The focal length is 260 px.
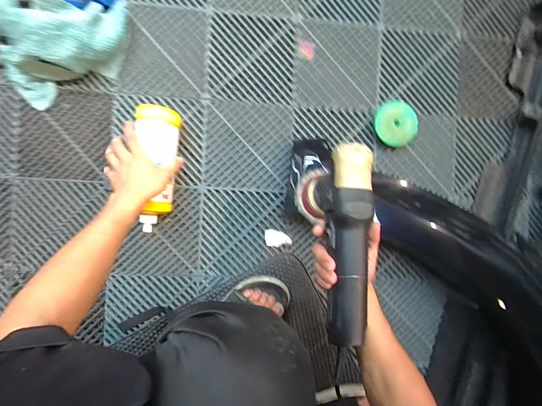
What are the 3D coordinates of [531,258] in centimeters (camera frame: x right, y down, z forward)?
(60.6, 12.9, 61.1)

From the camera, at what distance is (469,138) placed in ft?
2.028

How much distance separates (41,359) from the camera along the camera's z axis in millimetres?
220

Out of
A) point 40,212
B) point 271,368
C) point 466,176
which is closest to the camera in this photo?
point 271,368

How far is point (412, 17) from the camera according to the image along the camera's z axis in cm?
61.4

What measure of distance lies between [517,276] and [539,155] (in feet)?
1.010

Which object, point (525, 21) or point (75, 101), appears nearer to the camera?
point (75, 101)

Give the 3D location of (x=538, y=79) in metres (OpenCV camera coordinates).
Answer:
(0.639, -0.296, 0.628)

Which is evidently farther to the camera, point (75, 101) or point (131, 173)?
point (75, 101)

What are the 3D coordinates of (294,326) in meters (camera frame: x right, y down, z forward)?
(0.054, 0.280, 0.594)

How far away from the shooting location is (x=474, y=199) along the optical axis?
0.631 meters

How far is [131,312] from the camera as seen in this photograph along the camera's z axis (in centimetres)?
57.7

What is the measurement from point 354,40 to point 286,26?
161 mm

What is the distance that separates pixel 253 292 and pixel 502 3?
0.941m

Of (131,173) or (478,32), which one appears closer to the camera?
(131,173)

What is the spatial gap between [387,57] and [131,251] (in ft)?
2.399

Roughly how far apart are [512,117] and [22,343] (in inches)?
37.17

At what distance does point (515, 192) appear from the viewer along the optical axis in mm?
655

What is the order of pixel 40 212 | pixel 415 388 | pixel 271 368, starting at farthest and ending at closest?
pixel 40 212 → pixel 415 388 → pixel 271 368

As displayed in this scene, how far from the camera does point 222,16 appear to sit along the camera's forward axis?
1.932ft

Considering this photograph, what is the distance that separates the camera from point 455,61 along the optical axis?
626 mm

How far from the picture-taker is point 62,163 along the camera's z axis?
0.566m

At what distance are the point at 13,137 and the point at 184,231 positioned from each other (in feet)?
1.340
